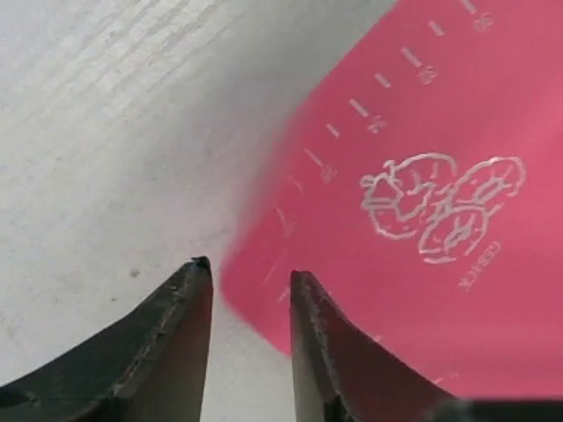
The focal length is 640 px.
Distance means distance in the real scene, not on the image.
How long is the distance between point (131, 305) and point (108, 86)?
6.8 cm

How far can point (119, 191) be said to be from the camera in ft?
0.606

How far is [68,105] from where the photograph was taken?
0.176 meters

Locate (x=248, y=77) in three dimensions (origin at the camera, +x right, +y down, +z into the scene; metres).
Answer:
(-0.009, -0.036, 0.173)

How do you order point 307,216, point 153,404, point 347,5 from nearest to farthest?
1. point 153,404
2. point 347,5
3. point 307,216

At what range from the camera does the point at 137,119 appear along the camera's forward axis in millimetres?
177

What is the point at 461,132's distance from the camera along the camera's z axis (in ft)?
0.575

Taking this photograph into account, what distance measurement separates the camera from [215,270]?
7.62 inches

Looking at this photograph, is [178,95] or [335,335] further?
[178,95]

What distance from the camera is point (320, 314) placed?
0.111 metres

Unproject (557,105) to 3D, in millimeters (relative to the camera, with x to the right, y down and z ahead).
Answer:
(73, -28, 170)

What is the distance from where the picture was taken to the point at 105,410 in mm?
69

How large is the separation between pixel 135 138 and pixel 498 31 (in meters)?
0.101

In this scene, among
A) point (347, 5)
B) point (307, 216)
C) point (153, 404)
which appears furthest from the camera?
point (307, 216)

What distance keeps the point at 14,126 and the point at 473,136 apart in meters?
0.127

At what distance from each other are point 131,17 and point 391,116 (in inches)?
2.92

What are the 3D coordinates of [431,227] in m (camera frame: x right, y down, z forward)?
(0.043, 0.005, 0.185)

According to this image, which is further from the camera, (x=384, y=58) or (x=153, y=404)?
(x=384, y=58)

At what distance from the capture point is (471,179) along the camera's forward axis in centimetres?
18.0

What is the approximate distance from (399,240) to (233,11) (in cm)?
7.9

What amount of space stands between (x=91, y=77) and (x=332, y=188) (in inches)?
2.88

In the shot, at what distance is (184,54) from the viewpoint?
170 millimetres
